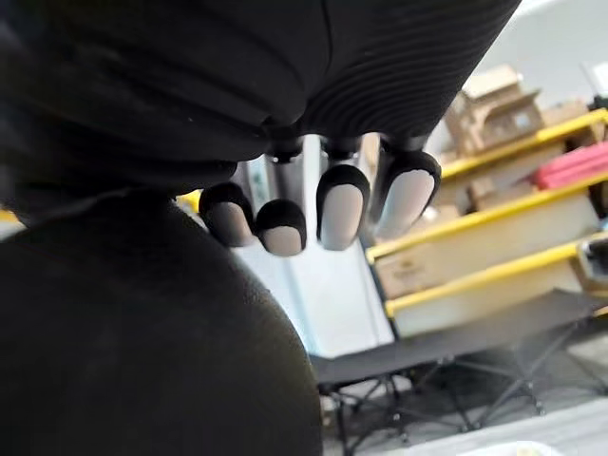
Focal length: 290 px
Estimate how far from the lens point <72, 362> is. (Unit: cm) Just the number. 4.0
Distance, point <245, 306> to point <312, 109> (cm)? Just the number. 5.6
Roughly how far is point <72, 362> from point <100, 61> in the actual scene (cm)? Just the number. 4.3
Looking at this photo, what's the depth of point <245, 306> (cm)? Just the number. 7.1
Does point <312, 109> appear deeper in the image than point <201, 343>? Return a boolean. true
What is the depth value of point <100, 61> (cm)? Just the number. 4.2
